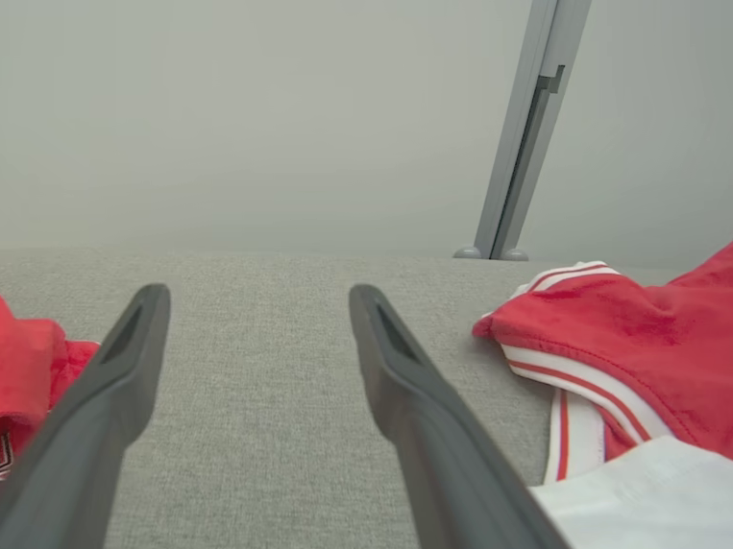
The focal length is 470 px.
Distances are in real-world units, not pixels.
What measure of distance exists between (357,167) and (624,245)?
1.395ft

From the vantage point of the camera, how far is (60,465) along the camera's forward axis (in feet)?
0.191

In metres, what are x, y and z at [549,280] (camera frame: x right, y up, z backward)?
(0.109, -0.004, -0.313)

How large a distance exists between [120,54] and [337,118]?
310 mm

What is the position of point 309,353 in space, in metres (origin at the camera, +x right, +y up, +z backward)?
(-0.035, -0.049, -0.292)

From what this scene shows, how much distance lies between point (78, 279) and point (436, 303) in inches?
11.21

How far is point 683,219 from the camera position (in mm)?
778

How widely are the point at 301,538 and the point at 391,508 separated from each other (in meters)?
0.041

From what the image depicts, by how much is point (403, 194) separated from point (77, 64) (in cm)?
50.0

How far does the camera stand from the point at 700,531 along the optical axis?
0.645 feet

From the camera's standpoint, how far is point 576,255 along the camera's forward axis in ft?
2.610

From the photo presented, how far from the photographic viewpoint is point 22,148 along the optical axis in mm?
630

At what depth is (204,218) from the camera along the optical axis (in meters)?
0.714

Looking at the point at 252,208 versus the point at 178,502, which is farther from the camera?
the point at 252,208

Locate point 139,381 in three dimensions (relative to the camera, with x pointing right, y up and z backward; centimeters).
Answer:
(-3.9, -1.9, -7.6)

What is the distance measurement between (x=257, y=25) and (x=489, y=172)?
0.380 meters

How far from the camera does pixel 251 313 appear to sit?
0.327 m

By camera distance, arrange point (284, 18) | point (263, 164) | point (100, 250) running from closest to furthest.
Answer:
point (100, 250), point (284, 18), point (263, 164)

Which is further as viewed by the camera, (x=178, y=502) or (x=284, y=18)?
(x=284, y=18)

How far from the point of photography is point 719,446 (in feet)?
0.776

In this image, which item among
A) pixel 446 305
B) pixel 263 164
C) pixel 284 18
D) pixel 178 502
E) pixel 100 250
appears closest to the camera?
pixel 178 502

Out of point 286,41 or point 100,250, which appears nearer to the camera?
point 100,250

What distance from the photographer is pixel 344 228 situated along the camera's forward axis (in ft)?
2.436
